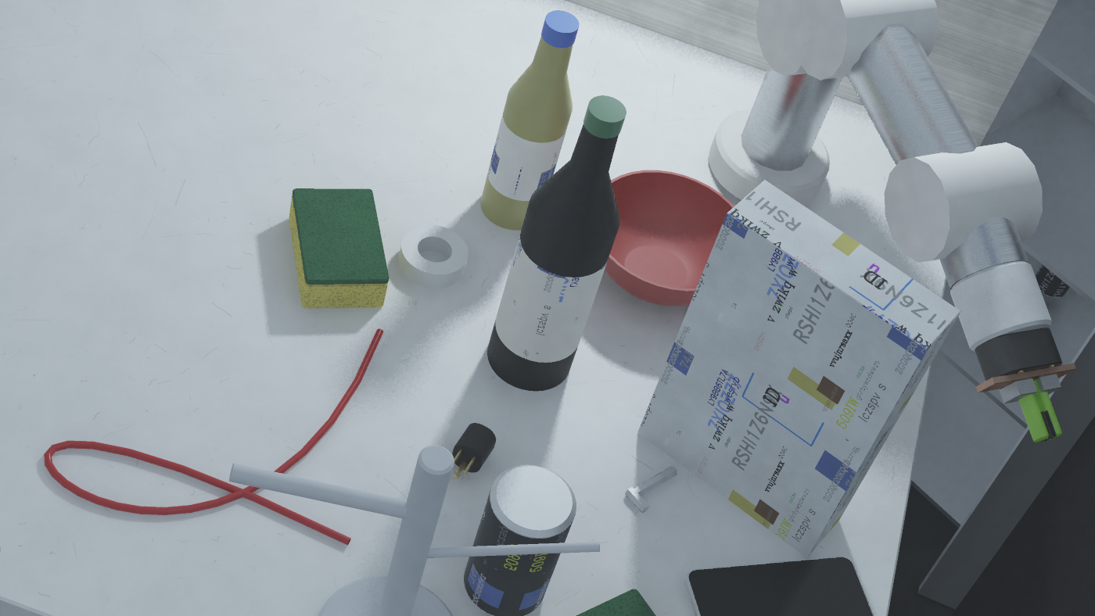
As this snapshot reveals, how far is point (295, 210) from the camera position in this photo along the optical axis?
155.5 centimetres

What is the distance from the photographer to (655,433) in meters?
1.50

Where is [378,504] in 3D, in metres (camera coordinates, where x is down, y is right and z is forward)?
(0.134, -0.115, 1.181)

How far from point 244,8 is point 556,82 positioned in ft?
1.37

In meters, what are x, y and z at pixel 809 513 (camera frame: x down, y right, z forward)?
(0.170, 0.216, 1.432)

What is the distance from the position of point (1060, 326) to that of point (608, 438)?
134.7 cm

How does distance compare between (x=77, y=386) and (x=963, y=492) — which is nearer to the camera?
(x=77, y=386)

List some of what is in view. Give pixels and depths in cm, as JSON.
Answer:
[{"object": "sponge", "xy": [338, 248], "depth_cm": 153.3}]

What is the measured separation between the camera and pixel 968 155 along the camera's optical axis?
4.866 feet

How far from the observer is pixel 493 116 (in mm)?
1747

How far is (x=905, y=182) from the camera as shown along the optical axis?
149.3 centimetres

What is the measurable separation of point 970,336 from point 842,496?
0.617ft

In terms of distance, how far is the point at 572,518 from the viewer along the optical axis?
1292 mm

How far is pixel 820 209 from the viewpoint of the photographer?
1.76 meters

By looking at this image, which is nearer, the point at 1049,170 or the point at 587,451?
the point at 587,451

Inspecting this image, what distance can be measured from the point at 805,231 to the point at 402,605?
0.41m

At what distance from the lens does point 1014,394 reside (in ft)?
4.74

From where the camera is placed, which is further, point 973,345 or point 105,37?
point 105,37
